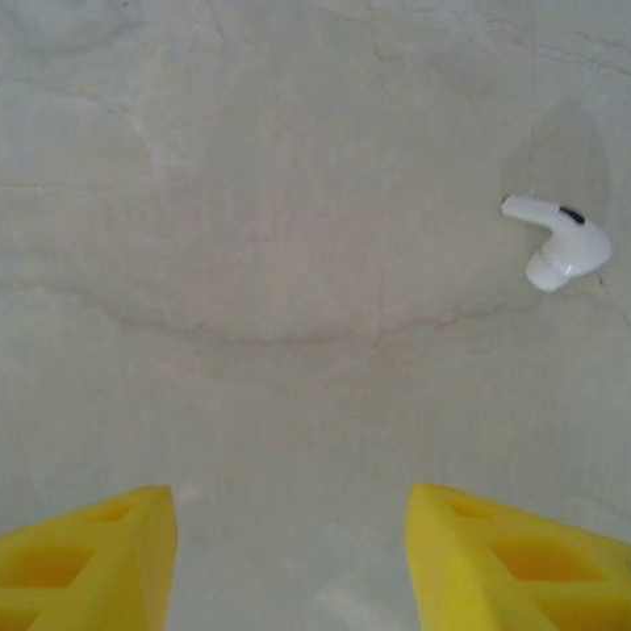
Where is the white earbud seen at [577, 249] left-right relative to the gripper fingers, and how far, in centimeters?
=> right: 8.2 cm
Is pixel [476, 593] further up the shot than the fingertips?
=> no
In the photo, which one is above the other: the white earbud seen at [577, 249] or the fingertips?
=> the white earbud seen at [577, 249]
